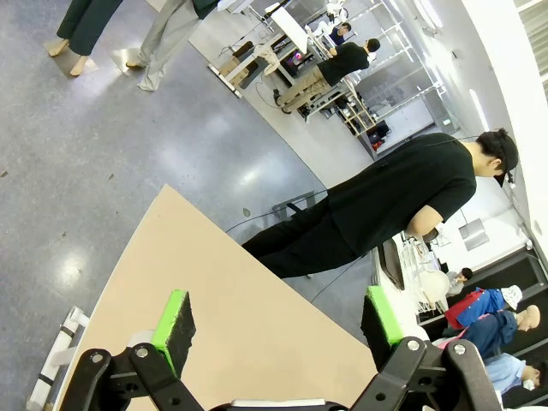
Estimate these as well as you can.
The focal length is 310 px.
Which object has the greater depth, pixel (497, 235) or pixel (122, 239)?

pixel (497, 235)

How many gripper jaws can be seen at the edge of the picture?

There are two gripper jaws.

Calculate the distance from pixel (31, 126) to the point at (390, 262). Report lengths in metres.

around 2.07 meters

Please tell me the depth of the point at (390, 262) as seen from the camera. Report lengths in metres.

around 1.69 meters

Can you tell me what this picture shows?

A tilted view past a gripper's two jaws shows a bare tan tabletop, a person in black standing beyond it, and a busy room with other people and mannequins in the background.

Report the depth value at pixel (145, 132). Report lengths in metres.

around 1.80 meters

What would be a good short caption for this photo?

Gripper over an empty table in a busy workspace

